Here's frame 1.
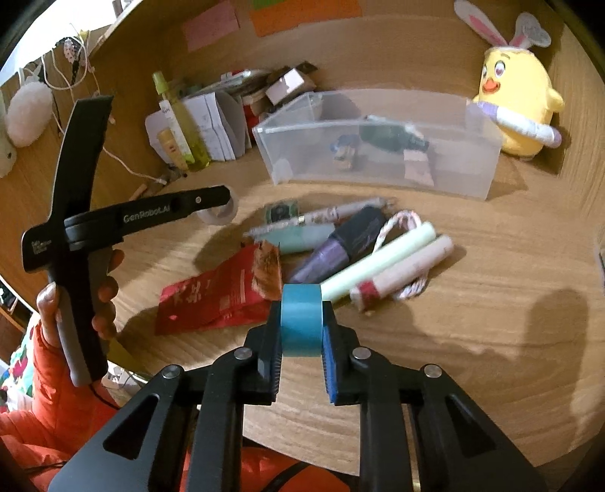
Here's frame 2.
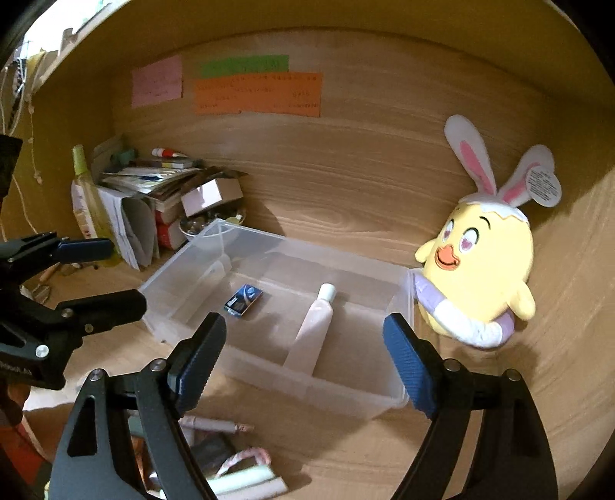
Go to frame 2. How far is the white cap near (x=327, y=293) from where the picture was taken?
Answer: 29.1 cm
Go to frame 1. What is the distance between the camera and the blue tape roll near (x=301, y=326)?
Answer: 9.7 cm
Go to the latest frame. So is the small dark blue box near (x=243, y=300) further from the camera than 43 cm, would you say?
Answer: No
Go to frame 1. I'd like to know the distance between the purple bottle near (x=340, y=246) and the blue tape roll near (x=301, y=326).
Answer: 8.0 cm
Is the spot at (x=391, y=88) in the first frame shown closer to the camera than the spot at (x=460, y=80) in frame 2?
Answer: No
